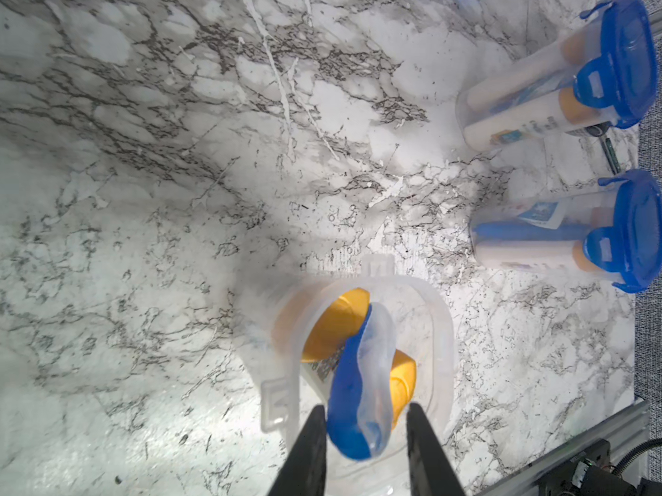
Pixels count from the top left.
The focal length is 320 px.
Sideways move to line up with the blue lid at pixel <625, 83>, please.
right: 18.7 cm
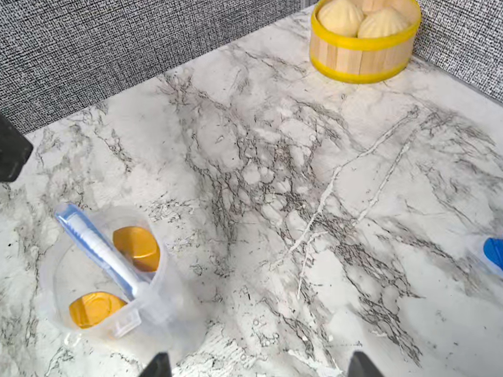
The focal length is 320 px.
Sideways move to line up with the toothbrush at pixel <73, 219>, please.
left: 12.1 cm
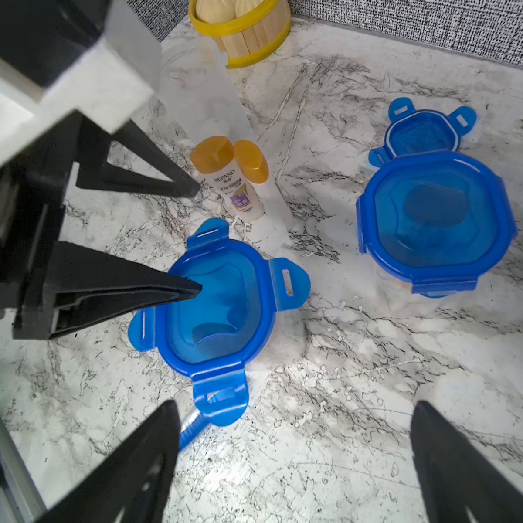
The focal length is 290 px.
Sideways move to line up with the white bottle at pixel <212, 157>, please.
left: 8.3 cm
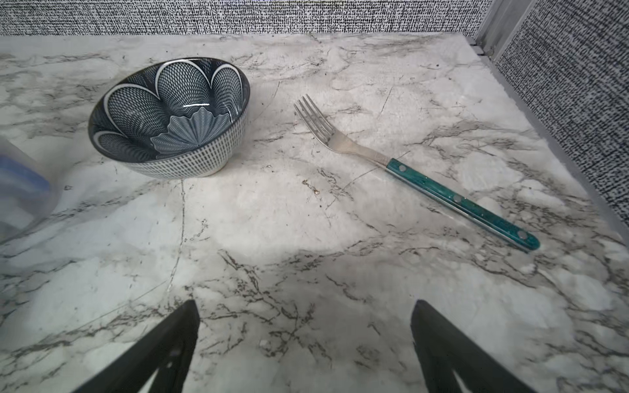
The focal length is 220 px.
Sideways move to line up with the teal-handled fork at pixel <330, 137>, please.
right: 2.3 cm
